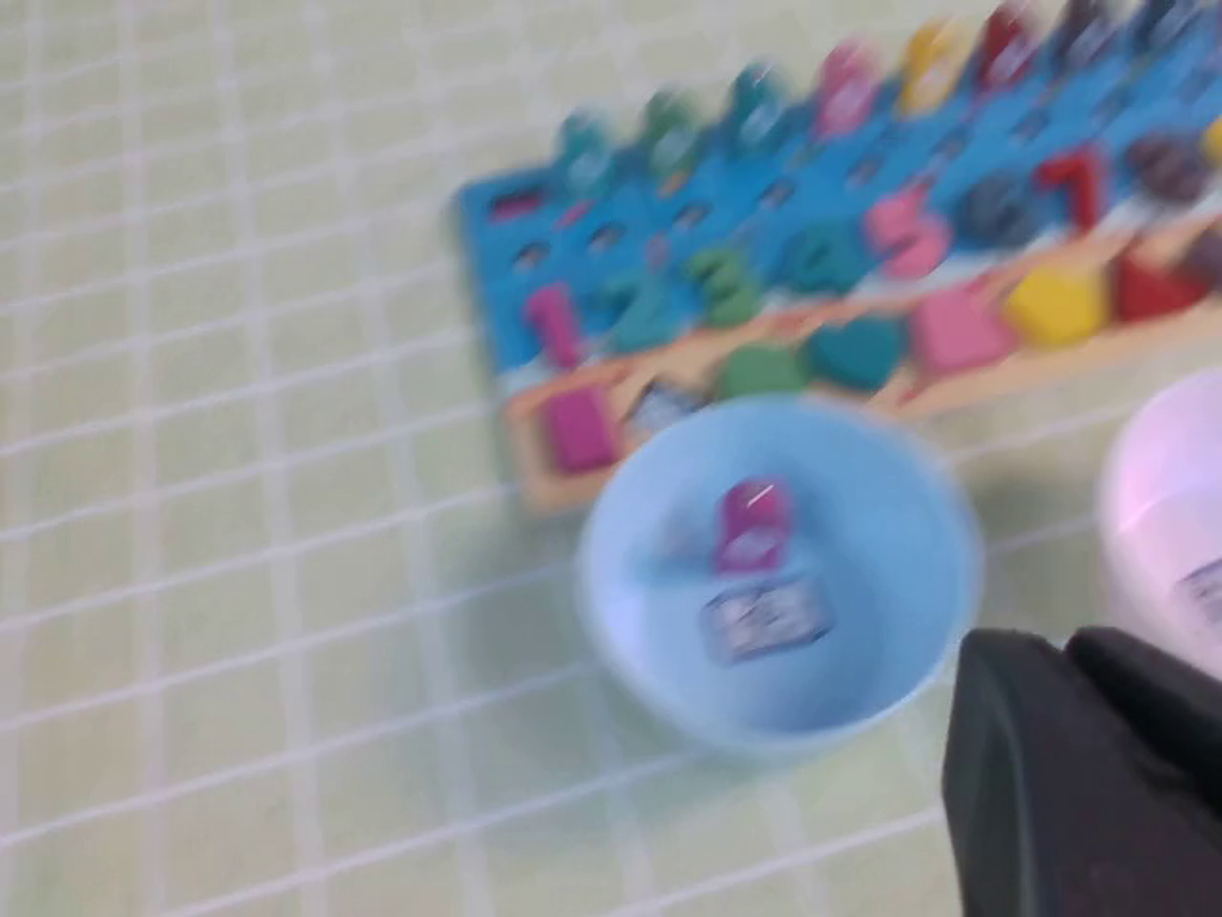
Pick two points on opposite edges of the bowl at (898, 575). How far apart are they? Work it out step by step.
True size ≈ 12.2 cm
Opposite edges: (636, 695), (921, 447)
Apparent size = √((921 - 636)² + (695 - 447)²) = 378 px
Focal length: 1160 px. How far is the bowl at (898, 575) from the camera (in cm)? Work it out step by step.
Depth = focal length · true size / apparent size = 1160 · 12.2 / 378 = 37.4 cm
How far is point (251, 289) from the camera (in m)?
0.497
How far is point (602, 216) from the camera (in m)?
0.499
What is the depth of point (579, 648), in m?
0.394
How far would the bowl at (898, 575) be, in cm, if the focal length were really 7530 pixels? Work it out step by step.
Depth = focal length · true size / apparent size = 7530 · 12.2 / 378 = 243.0 cm
